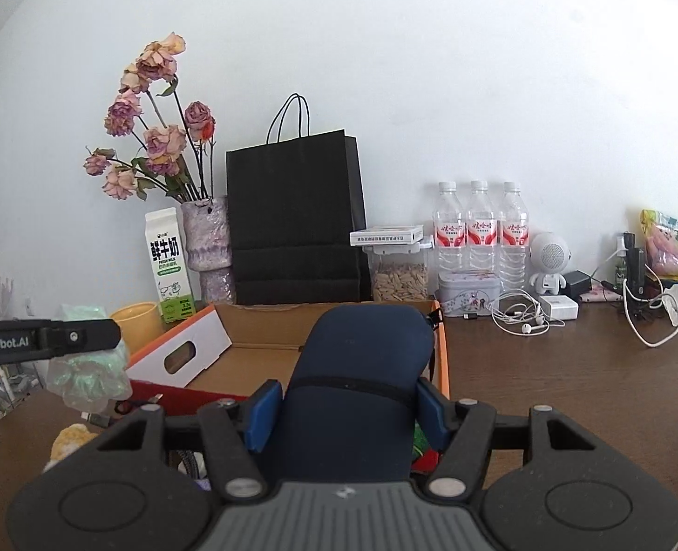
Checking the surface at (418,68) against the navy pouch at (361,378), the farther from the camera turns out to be the surface at (418,68).
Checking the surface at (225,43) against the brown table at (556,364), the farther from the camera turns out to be the surface at (225,43).
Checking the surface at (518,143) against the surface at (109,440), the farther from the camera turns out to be the surface at (518,143).
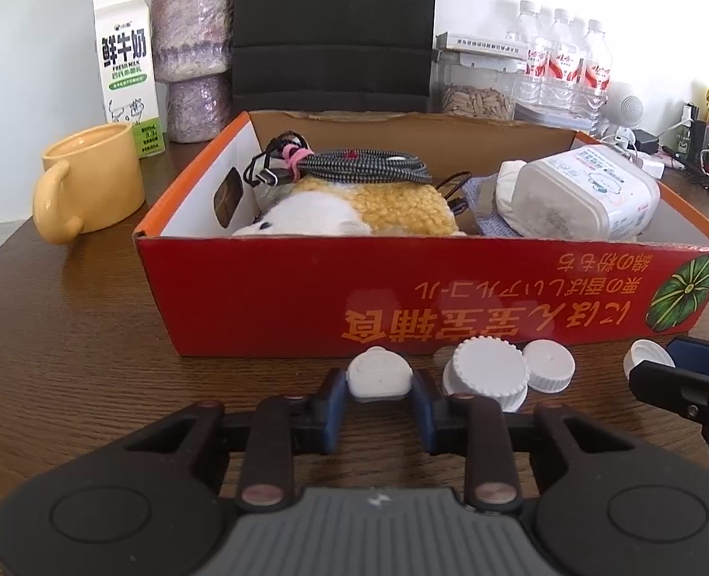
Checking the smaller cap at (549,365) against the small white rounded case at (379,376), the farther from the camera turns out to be the smaller cap.
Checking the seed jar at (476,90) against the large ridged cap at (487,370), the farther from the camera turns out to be the seed jar.
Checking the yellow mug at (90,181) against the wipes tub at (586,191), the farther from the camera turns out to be the yellow mug.
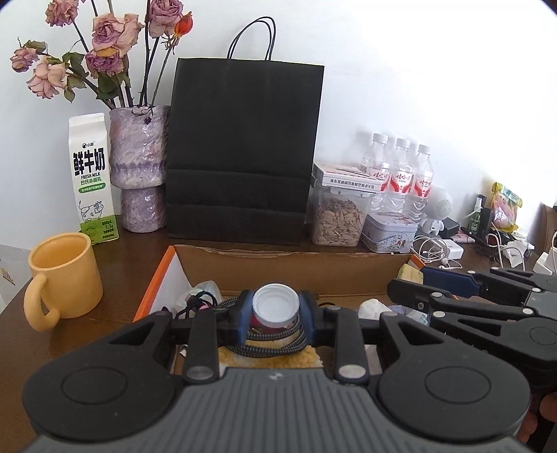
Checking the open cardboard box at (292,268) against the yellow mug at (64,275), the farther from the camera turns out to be the open cardboard box.
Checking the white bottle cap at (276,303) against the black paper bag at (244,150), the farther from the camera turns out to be the black paper bag.
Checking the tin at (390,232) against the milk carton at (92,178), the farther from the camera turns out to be the tin.
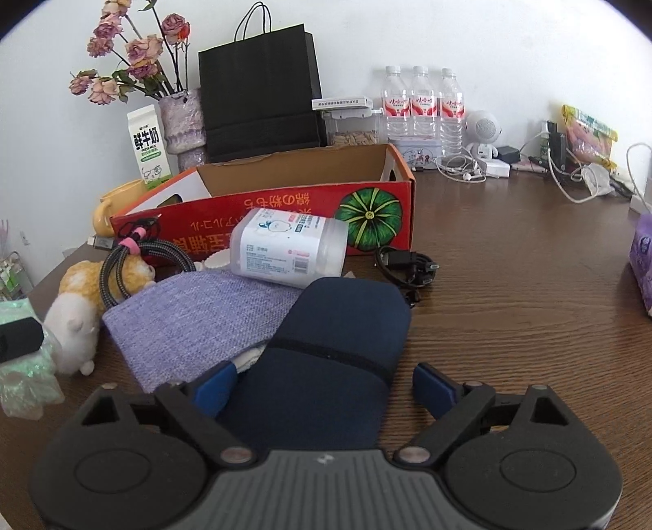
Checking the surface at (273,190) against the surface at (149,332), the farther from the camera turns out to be the surface at (273,190).
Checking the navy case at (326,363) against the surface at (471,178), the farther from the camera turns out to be the surface at (471,178).
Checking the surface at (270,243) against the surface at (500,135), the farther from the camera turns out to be the surface at (500,135).
